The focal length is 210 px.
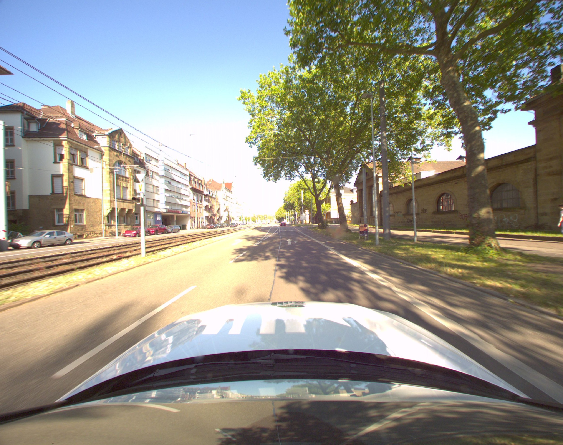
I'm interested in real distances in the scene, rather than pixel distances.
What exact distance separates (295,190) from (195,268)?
2349 inches

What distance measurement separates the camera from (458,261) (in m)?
6.61

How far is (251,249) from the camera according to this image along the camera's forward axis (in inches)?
471

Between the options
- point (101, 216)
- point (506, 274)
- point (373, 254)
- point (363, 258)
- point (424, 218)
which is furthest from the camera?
point (101, 216)

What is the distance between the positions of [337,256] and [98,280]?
8279 millimetres

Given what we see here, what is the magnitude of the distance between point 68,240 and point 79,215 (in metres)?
8.84

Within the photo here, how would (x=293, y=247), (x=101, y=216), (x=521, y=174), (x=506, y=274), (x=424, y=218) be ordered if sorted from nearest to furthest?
(x=506, y=274) → (x=293, y=247) → (x=521, y=174) → (x=424, y=218) → (x=101, y=216)

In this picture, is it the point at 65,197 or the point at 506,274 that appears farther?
the point at 65,197

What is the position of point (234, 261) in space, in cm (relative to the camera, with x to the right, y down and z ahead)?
(-202, 157, 838)

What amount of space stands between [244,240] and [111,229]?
25.5m

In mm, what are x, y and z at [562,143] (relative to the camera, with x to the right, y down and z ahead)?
(15703, -4330, 11956)

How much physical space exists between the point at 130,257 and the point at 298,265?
329 inches

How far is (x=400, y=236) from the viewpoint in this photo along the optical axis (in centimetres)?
1658

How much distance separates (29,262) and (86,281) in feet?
26.0

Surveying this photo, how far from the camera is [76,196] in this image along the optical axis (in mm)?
25575

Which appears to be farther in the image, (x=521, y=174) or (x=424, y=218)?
(x=424, y=218)

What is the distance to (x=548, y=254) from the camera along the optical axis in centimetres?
712

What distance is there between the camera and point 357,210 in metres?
42.2

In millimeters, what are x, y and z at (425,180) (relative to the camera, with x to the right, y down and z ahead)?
(15405, -4422, 23168)

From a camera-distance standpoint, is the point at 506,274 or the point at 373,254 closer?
the point at 506,274

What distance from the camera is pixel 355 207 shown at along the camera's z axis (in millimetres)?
43864

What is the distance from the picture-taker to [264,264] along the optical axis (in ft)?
25.5

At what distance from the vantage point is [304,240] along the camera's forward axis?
17467 millimetres
